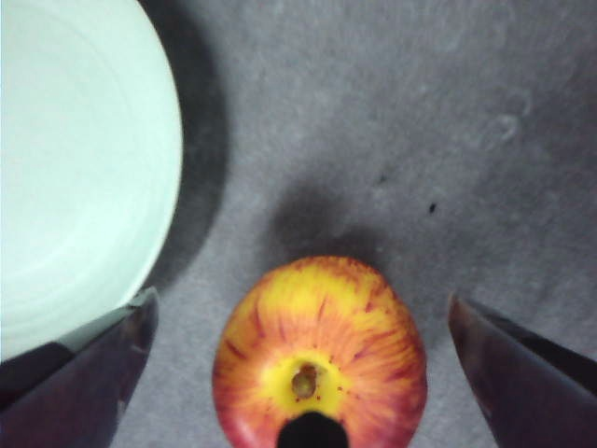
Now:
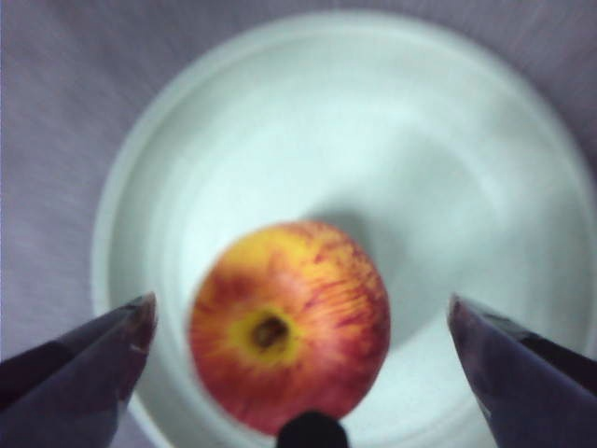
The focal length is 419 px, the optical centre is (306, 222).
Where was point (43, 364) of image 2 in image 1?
on the gripper
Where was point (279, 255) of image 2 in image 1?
moved
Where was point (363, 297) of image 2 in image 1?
moved
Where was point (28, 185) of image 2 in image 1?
out of view
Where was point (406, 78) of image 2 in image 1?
out of view
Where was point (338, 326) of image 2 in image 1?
moved
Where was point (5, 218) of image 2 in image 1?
out of view
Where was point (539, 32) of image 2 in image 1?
out of view
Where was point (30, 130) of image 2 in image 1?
out of view
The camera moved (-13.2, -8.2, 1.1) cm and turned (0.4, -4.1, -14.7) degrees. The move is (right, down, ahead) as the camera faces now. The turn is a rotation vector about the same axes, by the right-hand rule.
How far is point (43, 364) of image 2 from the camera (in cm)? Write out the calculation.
In image 1: it moves with the camera, so can't triangulate
Depth ≈ 8.5 cm
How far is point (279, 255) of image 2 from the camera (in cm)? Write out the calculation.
In image 1: it moved, so can't triangulate
Depth ≈ 12.2 cm
